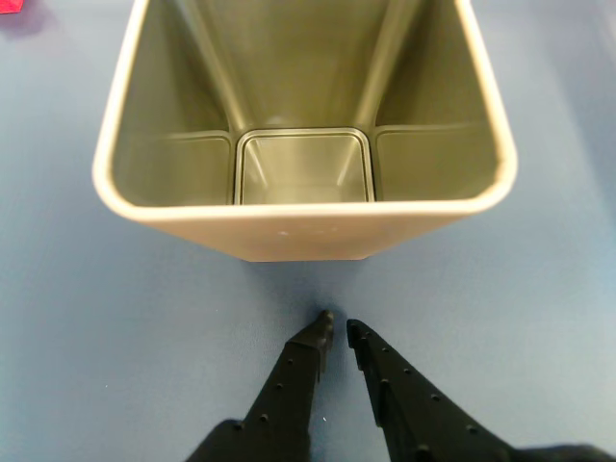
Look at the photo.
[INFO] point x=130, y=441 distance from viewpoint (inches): 6.2
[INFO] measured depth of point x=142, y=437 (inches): 6.2
